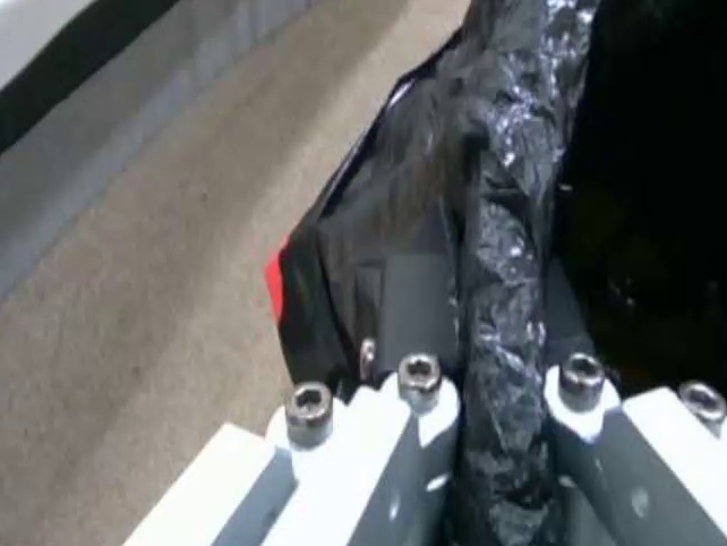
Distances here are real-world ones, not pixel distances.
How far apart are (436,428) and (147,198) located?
22.71 inches

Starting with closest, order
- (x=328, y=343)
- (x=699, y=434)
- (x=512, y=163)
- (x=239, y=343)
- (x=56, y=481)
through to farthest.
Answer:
(x=699, y=434)
(x=512, y=163)
(x=328, y=343)
(x=56, y=481)
(x=239, y=343)

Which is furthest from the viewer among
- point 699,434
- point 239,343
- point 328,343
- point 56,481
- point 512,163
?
point 239,343

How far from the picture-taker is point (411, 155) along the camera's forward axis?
131 mm

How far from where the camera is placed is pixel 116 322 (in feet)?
1.79

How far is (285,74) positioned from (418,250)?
64.1 centimetres

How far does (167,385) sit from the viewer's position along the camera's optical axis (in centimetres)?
52.4

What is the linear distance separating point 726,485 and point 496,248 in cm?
4.4

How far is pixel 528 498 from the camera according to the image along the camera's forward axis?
0.09m

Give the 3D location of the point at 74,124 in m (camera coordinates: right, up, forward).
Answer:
(-0.271, 0.106, 0.542)

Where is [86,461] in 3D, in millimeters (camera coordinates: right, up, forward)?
(-231, -118, 490)

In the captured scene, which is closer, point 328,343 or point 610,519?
point 610,519

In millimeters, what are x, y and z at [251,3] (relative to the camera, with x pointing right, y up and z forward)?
(-134, 246, 678)

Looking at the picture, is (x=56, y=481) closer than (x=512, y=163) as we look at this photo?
No

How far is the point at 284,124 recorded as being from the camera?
68.2cm

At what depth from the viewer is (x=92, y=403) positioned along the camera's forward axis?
0.51 m

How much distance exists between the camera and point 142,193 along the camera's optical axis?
2.009ft

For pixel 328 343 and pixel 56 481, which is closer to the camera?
pixel 328 343

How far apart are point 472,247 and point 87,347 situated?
51.5 cm

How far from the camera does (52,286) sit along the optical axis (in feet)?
1.82

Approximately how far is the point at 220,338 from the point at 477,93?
1.566ft

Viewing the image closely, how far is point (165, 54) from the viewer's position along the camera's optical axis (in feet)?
1.98

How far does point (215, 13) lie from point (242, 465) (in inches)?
24.67
